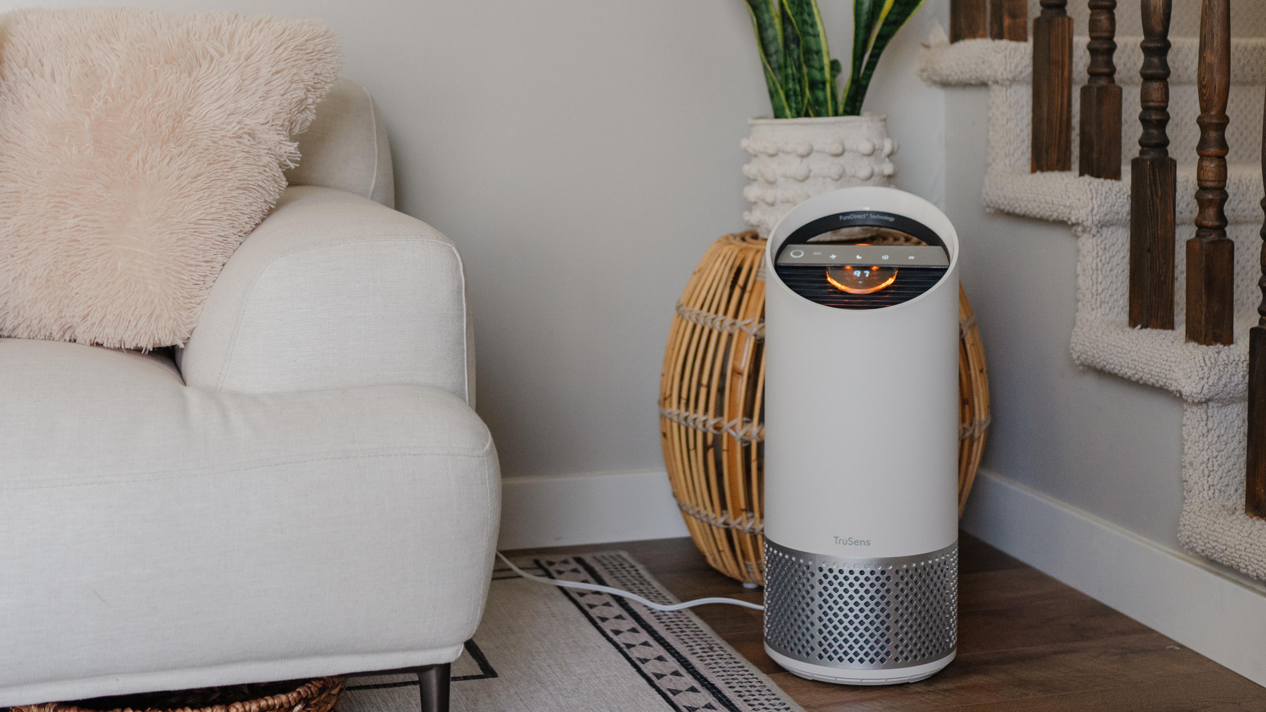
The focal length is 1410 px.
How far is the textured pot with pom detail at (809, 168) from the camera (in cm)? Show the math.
Opposite edges: (742, 170), (895, 169)
True span ≈ 22.5 cm
Span in the image = √((895 - 742)² + (170 - 169)²) = 153 px
Distance = focal length × true span / span in the image = 1410 × 22.5 / 153 = 207.4 cm
